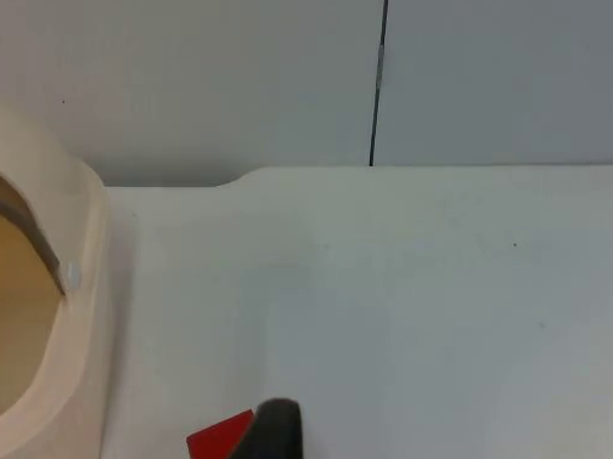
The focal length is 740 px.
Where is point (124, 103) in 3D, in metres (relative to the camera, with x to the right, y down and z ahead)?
(-0.167, -0.116, 0.697)

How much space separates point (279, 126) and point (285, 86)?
4.9 cm

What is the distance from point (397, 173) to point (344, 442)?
1.009 ft

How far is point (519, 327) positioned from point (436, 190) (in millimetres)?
178

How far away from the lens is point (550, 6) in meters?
0.627

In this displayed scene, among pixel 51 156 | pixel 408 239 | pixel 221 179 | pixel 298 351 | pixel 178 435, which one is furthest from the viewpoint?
pixel 221 179

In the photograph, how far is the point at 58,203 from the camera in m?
0.454

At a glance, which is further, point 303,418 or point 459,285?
point 459,285

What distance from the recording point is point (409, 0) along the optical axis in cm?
61.9

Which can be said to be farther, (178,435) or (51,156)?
(178,435)

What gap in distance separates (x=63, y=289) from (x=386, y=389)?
257 mm

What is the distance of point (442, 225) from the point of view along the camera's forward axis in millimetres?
702

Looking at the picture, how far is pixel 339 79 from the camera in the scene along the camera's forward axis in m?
0.679

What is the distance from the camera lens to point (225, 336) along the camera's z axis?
61.1 cm

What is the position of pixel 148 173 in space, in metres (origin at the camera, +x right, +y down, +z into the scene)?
(-0.160, -0.057, 0.765)

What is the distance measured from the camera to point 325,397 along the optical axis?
1.874 feet

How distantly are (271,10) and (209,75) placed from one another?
0.088 metres

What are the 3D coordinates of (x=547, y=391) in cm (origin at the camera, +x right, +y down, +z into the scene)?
(19.0, 12.8, 57.6)

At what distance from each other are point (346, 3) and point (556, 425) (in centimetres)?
37.7

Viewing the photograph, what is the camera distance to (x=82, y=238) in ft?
1.601

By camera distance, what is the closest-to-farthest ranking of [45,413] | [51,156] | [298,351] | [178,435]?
[45,413]
[51,156]
[178,435]
[298,351]

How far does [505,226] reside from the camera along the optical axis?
70.1cm

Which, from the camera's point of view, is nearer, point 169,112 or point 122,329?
point 122,329
